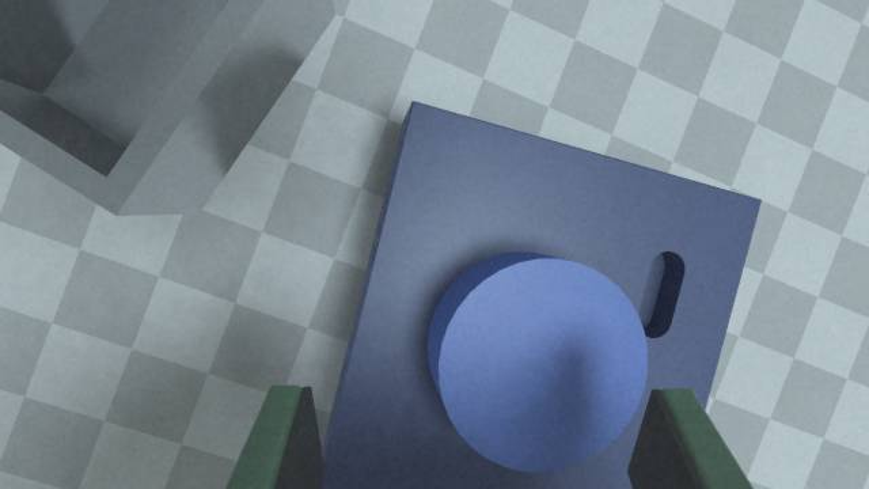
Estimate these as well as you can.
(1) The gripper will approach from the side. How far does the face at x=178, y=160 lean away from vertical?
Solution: 0°
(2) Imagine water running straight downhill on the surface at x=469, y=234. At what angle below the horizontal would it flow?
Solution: 0°
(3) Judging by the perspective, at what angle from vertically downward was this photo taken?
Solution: 8°
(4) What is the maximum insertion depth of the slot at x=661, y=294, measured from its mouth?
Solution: 0.010 metres
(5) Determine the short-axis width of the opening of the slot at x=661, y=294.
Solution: 0.010 metres
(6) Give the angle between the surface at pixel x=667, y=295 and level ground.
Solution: 90°
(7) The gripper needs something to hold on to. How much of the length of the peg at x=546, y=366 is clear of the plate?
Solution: 0.020 metres
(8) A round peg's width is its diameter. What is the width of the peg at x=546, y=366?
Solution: 0.050 metres
